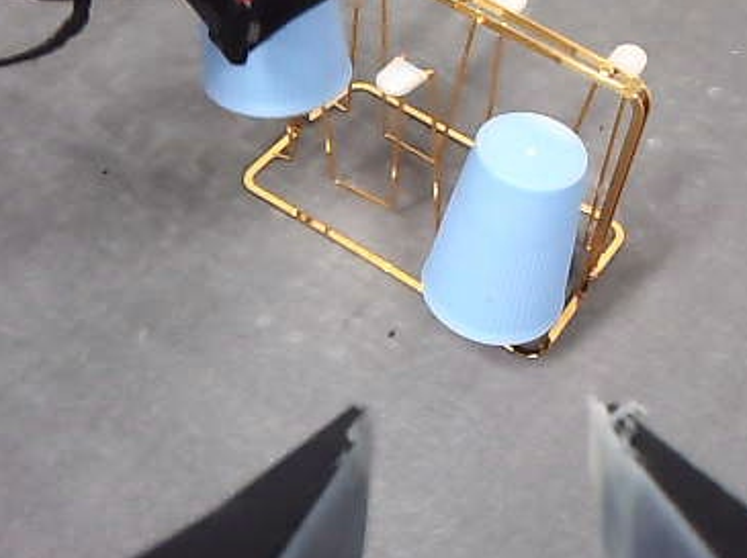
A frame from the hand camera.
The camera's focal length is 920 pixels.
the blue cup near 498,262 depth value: 45 cm.
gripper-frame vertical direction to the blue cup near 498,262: Down.
